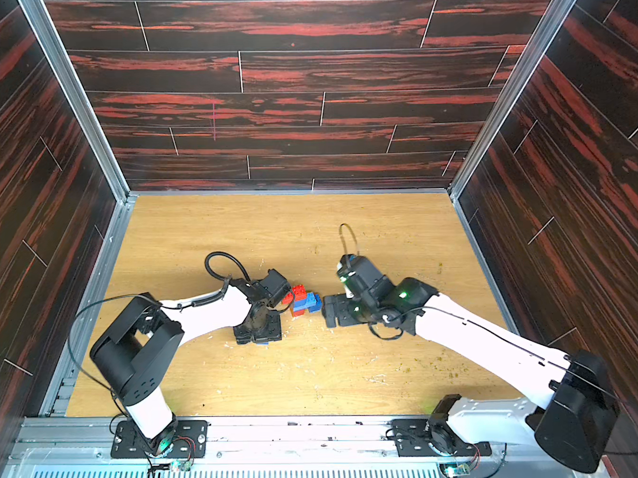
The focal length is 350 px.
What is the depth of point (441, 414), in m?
0.659
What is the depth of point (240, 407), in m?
0.802
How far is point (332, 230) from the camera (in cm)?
113.8
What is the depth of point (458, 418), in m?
0.620
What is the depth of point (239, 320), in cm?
62.7
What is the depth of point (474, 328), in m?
0.490
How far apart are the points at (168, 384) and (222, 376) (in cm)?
13.1
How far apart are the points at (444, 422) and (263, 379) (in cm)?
39.2
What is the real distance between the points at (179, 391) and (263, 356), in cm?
21.5
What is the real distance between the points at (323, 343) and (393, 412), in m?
0.215
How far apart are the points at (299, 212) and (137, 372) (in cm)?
80.4
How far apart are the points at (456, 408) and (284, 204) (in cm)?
75.6
